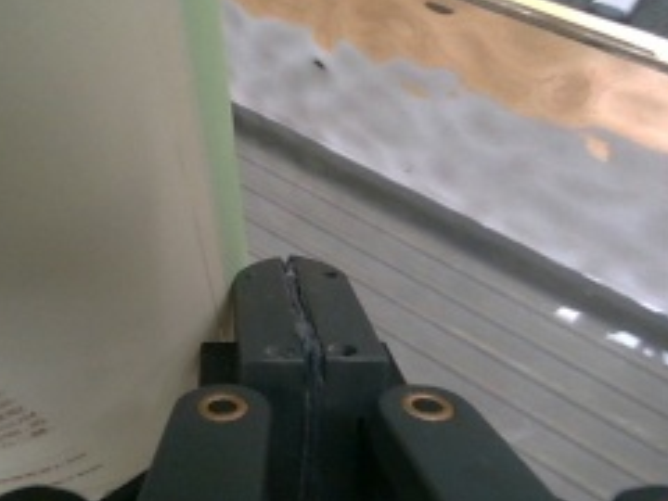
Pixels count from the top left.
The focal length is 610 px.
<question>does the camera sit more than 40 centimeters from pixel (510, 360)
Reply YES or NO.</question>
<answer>NO</answer>
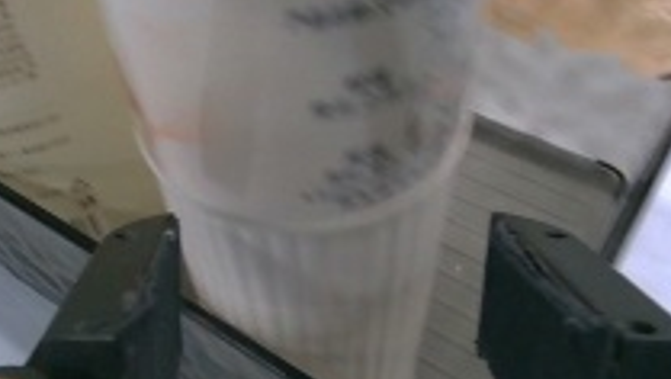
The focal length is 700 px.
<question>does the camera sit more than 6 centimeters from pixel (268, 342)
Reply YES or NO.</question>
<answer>YES</answer>
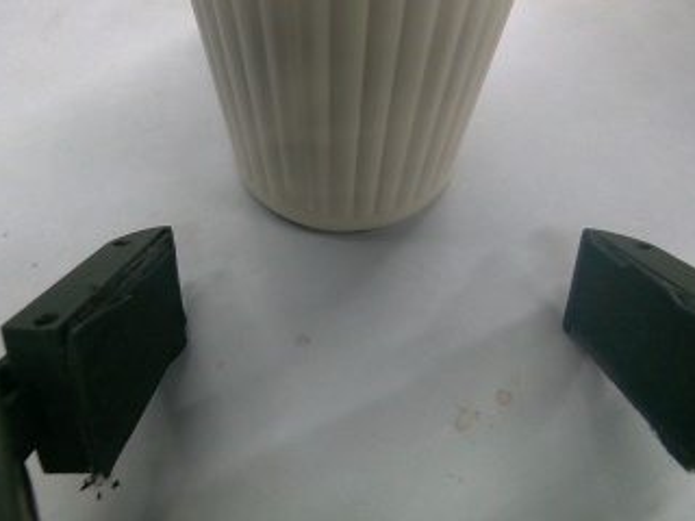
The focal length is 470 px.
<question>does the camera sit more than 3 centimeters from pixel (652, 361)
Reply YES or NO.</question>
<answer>YES</answer>
